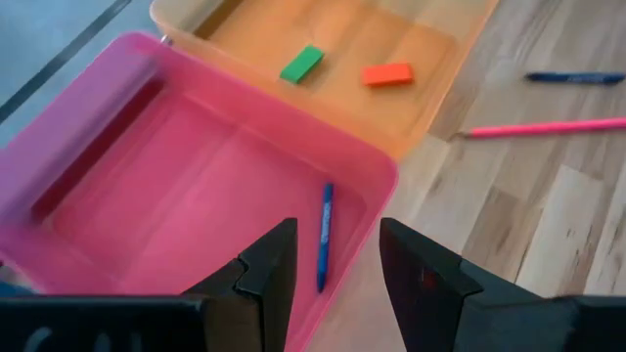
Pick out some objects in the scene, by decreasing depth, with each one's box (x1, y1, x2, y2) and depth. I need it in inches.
- orange plastic bin: [151, 0, 497, 159]; 13.0 in
- green block: [280, 45, 324, 83]; 12.3 in
- orange block: [362, 64, 414, 86]; 11.8 in
- blue pen: [525, 72, 626, 85]; 11.5 in
- pink plastic bin: [0, 33, 397, 351]; 11.3 in
- pink pencil: [459, 117, 626, 138]; 11.0 in
- blue pen: [317, 183, 334, 292]; 10.3 in

